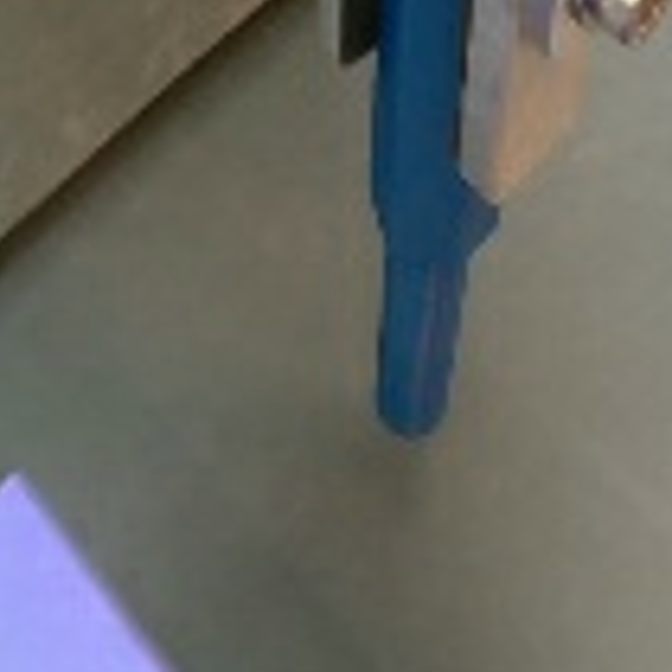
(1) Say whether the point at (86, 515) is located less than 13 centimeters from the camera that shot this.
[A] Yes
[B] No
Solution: [B]
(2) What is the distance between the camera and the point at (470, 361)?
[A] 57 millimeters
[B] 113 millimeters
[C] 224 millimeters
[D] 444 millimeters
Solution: [C]
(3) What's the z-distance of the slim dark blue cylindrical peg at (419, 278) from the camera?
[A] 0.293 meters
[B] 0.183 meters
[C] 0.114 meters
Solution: [B]
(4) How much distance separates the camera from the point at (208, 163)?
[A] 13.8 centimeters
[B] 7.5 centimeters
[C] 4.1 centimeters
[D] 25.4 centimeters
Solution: [D]
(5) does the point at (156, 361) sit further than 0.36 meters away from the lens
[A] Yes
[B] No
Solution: [B]
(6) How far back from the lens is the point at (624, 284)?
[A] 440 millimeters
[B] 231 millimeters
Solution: [B]
